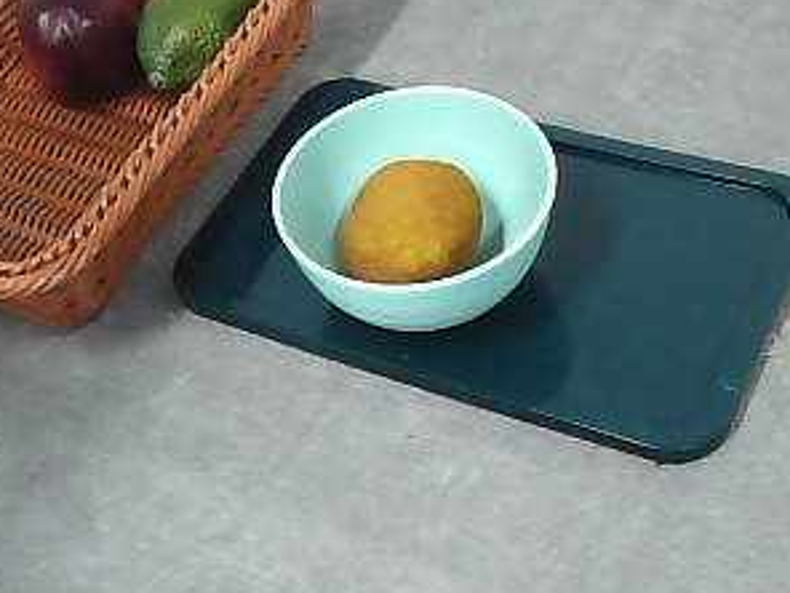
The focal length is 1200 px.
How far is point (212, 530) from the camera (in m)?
0.487
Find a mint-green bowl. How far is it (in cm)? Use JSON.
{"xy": [428, 121], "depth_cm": 54.0}
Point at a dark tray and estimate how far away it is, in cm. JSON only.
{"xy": [631, 340], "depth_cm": 51.4}
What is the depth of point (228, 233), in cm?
58.0
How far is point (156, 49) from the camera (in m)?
0.592
